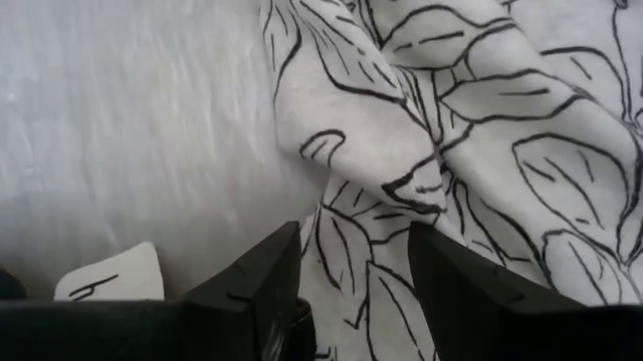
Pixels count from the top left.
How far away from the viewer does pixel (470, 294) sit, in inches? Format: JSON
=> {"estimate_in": 2.7}
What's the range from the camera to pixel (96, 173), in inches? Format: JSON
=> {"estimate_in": 4.9}
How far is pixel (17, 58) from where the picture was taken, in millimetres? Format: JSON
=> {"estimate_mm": 126}
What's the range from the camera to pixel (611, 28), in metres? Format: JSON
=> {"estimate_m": 0.121}
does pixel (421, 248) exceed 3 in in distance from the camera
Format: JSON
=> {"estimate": true}
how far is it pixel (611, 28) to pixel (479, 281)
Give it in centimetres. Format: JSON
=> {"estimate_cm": 12.2}
